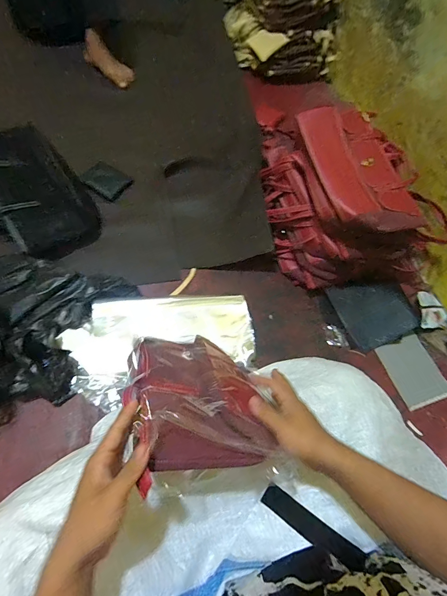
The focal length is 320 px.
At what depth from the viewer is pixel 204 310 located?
0.79 m

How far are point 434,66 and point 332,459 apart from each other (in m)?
1.11

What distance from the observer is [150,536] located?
1.405 ft

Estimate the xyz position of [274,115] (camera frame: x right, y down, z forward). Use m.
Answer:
(0.228, -0.817, 1.447)

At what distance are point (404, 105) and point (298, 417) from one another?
1121mm

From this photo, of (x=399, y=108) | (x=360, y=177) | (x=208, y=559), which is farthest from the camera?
(x=399, y=108)

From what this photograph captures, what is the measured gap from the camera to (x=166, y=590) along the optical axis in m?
0.40

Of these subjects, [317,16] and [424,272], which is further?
[317,16]

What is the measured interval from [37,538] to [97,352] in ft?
1.19

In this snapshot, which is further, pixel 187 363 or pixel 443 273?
pixel 443 273

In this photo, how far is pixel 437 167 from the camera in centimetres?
91.2

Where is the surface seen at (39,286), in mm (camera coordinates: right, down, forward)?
(-412, -25, 728)

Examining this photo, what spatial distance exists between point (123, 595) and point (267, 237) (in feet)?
2.51

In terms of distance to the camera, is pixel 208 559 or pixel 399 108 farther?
pixel 399 108

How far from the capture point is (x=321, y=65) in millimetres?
1441

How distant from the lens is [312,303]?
0.85 metres

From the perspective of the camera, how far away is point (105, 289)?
77.5 centimetres

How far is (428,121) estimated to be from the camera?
3.048 ft

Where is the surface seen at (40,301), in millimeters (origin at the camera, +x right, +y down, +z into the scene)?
(-406, 7, 721)

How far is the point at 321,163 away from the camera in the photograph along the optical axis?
0.74 m

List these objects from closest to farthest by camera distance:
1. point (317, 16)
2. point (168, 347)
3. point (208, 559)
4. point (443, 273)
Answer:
point (208, 559)
point (168, 347)
point (443, 273)
point (317, 16)

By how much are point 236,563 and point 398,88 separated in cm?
135.6

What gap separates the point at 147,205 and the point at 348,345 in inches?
27.50
